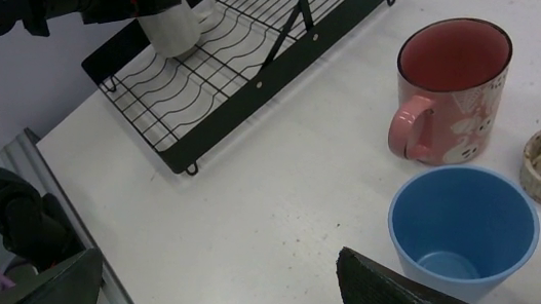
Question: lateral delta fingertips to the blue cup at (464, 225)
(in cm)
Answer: 20 centimeters to the right.

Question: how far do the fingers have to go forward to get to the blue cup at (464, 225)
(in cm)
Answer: 11 centimeters.

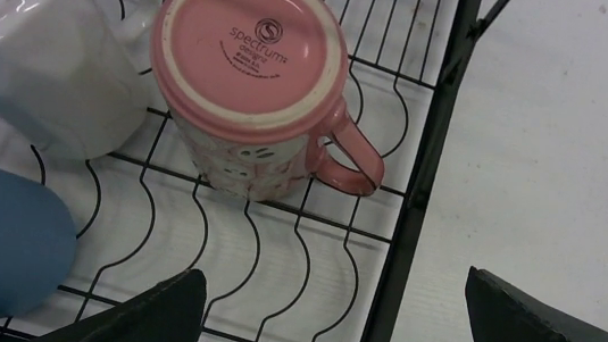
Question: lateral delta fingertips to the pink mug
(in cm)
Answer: 3 centimeters to the left.

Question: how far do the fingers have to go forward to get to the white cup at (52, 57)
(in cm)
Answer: 11 centimeters.

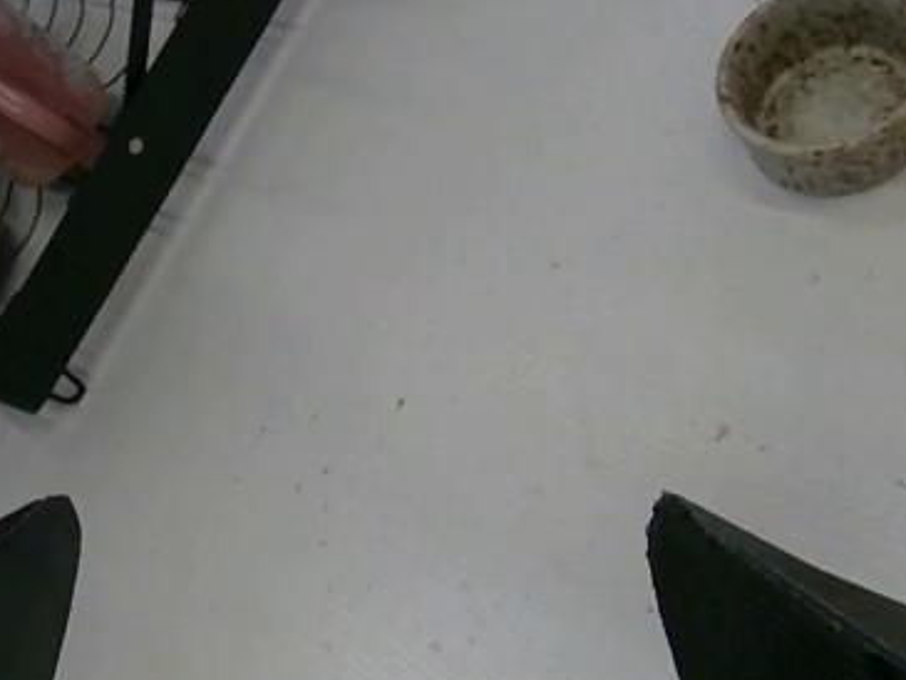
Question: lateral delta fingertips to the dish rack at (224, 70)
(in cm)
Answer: 7 centimeters to the left.

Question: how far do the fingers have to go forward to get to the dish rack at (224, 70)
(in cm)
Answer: 37 centimeters.

